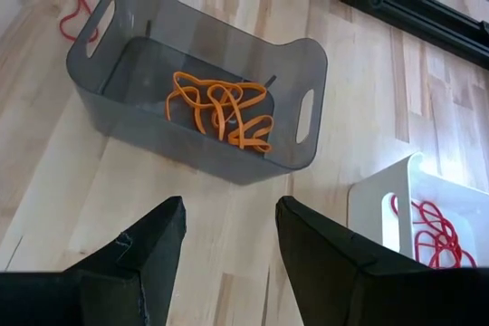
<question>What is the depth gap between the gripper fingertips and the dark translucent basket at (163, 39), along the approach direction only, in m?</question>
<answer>Roughly 0.245 meters</answer>
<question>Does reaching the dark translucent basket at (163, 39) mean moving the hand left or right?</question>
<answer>Left</answer>
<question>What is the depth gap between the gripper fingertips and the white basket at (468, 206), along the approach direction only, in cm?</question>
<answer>Roughly 20.3 centimeters</answer>
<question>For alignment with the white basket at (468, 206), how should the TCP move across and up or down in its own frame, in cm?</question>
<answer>Right 29.1 centimeters; down 11.3 centimeters</answer>
